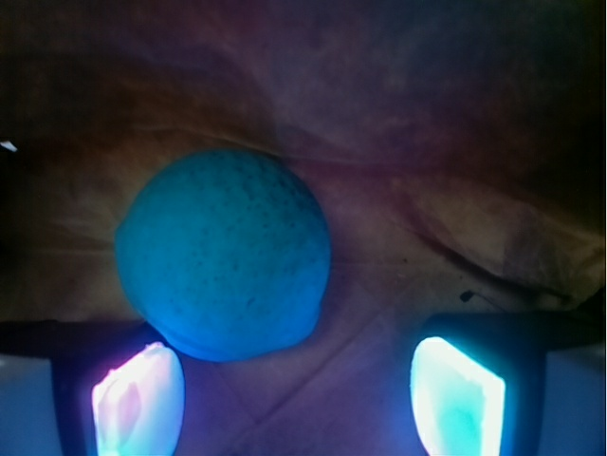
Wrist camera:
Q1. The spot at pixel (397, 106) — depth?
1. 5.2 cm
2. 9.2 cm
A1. 1

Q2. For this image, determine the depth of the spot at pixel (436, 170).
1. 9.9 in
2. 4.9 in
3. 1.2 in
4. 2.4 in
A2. 4

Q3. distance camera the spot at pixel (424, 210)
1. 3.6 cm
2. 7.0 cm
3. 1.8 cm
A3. 2

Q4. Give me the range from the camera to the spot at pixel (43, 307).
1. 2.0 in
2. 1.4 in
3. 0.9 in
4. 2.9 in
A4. 4

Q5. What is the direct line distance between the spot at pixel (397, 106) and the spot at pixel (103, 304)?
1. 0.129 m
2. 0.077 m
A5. 2

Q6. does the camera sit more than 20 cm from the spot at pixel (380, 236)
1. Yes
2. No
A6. 2

